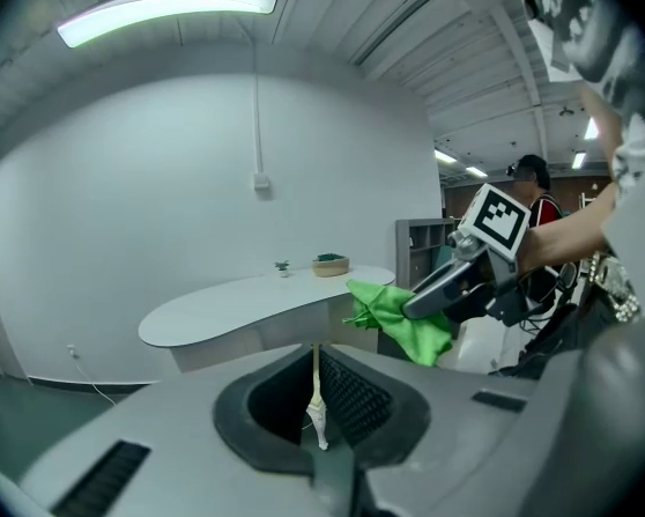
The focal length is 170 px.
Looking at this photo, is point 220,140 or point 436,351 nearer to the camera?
point 436,351

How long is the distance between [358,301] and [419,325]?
89mm

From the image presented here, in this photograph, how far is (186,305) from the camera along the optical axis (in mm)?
627

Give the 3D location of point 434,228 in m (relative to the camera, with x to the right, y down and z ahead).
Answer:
(1.141, -0.303, 1.608)

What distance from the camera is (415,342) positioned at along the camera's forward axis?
19.9 centimetres

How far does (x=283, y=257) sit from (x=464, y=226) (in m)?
1.04

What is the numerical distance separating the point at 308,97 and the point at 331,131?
1.094ft

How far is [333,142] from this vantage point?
3.893 ft

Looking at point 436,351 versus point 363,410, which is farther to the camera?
point 436,351

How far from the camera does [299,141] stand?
107.8cm

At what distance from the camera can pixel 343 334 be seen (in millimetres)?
930

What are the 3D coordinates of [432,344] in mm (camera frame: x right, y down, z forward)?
(141, 108, 189)

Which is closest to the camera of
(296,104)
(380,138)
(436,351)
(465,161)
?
(436,351)

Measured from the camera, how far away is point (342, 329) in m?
0.93

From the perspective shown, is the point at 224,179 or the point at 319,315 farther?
the point at 319,315

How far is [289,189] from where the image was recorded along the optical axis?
42.99 inches

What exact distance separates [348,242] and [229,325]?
103.6 centimetres

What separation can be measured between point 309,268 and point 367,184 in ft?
2.76

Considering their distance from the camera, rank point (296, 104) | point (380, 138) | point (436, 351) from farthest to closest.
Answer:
point (380, 138) > point (296, 104) > point (436, 351)

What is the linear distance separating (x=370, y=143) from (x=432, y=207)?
1.04 metres

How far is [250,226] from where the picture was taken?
1013mm

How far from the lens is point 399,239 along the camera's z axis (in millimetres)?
1518

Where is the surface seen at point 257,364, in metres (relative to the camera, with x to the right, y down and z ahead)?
(-0.032, 0.053, 0.075)
